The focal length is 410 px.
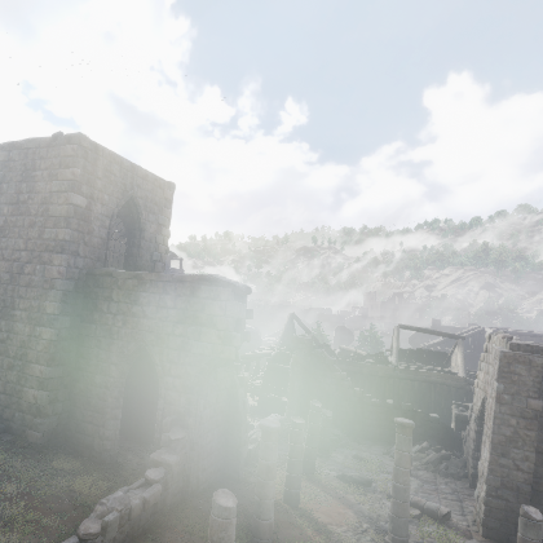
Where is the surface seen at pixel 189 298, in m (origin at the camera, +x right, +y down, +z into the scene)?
(-2.61, 0.83, 12.64)

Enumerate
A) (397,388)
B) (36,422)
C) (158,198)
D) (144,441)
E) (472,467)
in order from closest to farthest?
1. (36,422)
2. (144,441)
3. (158,198)
4. (472,467)
5. (397,388)

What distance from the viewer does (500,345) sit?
1702cm

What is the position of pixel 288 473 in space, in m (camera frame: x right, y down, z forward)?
(0.52, 7.07, 14.63)

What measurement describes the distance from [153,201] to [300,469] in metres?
12.1

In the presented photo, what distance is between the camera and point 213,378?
13.7 meters

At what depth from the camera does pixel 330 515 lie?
14754 millimetres

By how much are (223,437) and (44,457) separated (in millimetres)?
5888

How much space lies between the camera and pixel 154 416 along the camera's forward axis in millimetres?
16192

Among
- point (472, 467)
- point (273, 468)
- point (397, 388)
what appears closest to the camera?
point (273, 468)

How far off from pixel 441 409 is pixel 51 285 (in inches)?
1093

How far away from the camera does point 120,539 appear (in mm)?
9075

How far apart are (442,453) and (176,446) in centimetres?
1592

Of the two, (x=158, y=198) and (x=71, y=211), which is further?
(x=158, y=198)

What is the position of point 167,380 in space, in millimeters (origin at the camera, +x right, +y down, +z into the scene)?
(-3287, 3396, 12574)

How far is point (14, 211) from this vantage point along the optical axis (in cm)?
1416

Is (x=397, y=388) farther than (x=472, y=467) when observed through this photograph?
Yes

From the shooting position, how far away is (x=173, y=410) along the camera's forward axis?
40.6 feet

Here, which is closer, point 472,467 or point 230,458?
point 230,458

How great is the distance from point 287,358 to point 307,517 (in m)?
20.0

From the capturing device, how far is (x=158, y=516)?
1066 centimetres

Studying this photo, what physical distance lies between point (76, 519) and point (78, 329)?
623cm

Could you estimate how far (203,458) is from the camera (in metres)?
13.3
